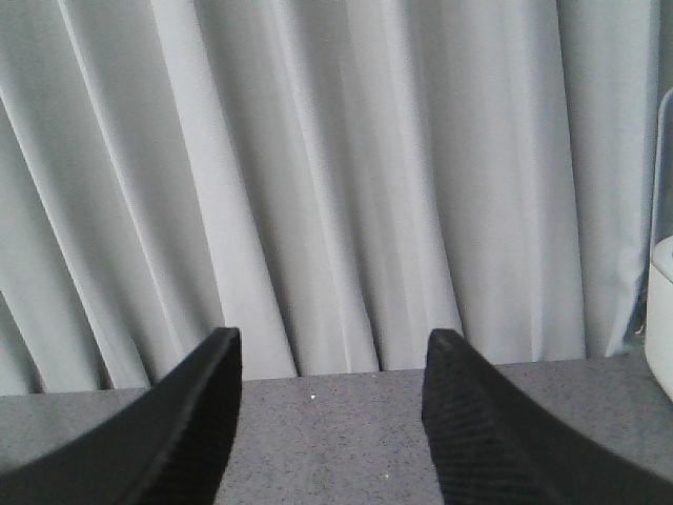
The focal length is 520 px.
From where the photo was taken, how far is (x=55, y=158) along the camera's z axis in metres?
0.710

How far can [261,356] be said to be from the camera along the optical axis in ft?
2.586

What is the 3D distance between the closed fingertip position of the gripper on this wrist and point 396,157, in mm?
560

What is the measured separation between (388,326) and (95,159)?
478mm

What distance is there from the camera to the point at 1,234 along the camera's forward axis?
758mm

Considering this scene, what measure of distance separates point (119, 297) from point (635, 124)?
74.3cm

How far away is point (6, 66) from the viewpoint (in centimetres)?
65.1

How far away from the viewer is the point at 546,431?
0.256 ft

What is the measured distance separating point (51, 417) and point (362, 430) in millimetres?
514

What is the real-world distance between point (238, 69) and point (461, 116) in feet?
0.938

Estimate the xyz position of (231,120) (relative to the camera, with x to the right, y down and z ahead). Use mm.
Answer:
(-134, -152, 665)

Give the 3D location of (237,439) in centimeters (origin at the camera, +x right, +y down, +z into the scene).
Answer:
(-12.9, 26.1, 67.9)

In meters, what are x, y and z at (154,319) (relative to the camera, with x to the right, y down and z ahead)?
(-0.282, 0.124, 0.807)

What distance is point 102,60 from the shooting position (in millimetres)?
644

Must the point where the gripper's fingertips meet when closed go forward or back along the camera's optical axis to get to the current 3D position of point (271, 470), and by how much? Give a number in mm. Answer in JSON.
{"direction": "forward", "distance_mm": 493}

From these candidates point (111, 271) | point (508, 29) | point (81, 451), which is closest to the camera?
point (81, 451)

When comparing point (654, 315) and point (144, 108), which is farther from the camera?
point (144, 108)

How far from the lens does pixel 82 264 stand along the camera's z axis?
2.497ft

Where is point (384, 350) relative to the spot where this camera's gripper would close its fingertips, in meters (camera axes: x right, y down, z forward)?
(0.073, 0.140, 0.669)

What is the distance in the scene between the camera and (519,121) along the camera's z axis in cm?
61.4

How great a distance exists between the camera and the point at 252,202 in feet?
2.346

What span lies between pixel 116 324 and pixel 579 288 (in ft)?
2.215

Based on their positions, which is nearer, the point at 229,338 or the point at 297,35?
the point at 229,338

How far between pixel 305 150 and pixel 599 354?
490 mm

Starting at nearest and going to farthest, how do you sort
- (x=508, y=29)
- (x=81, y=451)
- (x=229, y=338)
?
(x=81, y=451), (x=229, y=338), (x=508, y=29)

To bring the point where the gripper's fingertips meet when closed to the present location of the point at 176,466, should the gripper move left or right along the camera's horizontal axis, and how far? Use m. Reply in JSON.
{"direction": "left", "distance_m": 0.022}

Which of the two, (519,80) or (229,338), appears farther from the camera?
(519,80)
